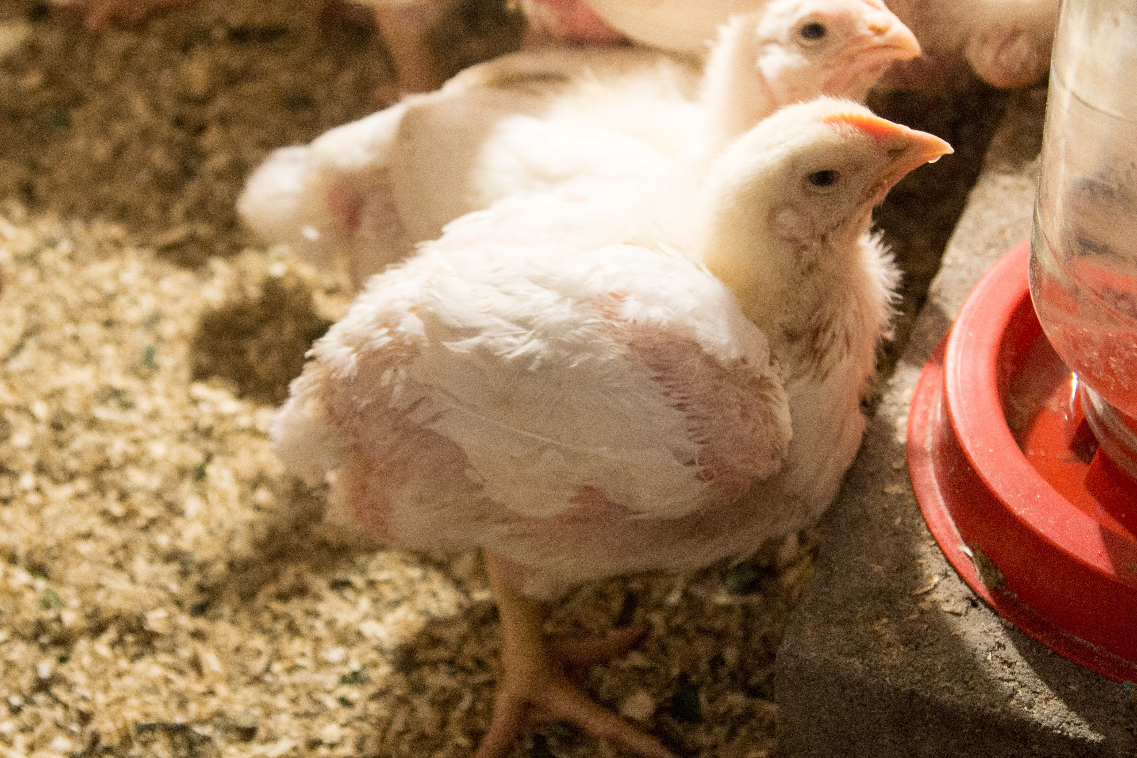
Query: Can you tell how far the white chicken near (x=556, y=120) is from the camera in cm? No need to be exact. Just the number.
Result: 49
